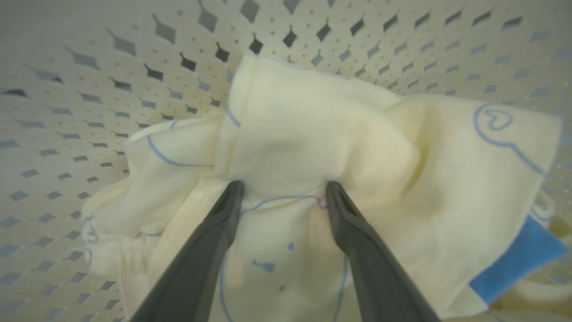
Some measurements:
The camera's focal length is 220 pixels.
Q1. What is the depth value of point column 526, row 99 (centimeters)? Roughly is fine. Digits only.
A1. 15

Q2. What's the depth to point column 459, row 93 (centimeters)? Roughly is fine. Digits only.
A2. 15

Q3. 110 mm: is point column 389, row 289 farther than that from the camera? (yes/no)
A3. no

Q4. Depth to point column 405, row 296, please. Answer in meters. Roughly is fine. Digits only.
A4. 0.06

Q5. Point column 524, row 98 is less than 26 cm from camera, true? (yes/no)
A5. yes

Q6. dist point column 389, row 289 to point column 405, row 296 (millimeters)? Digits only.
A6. 4

